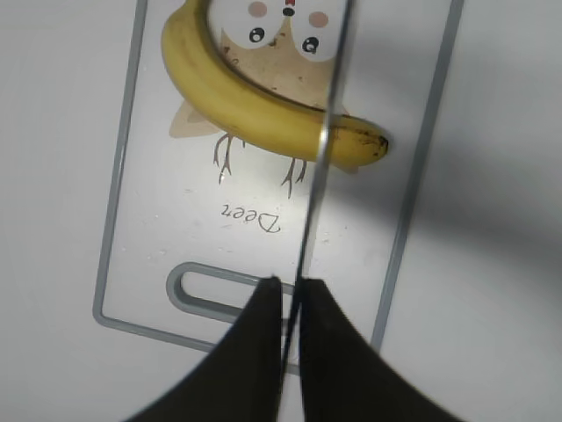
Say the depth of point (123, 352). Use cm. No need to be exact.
approx. 35 cm
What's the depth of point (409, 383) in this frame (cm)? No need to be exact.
approx. 8 cm
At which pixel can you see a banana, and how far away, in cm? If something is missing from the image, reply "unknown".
(255, 105), 27 cm
